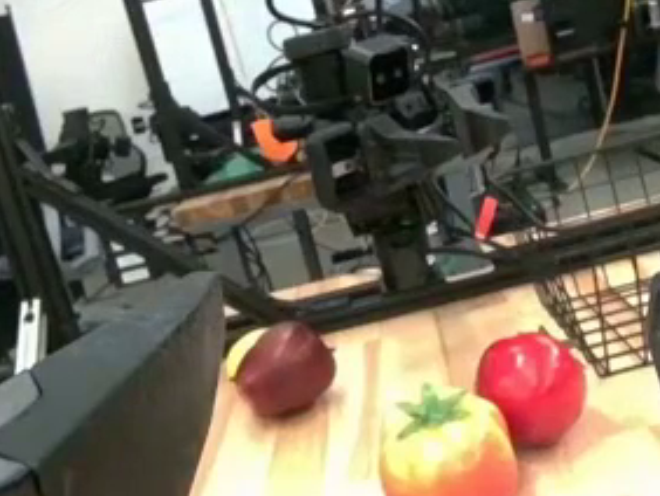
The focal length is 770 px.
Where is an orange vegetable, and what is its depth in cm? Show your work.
Location: (445, 450)
Endpoints: (380, 459), (516, 459)
Span in pixels = 516 − 380 = 136 px
Physical span ≈ 7.4 cm
Distance from the camera = focal length × physical span ÷ span in pixels = 770 × 7.4 ÷ 136 = 41.9 cm
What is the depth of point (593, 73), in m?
4.296
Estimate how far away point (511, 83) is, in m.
4.333
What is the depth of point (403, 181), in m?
0.582
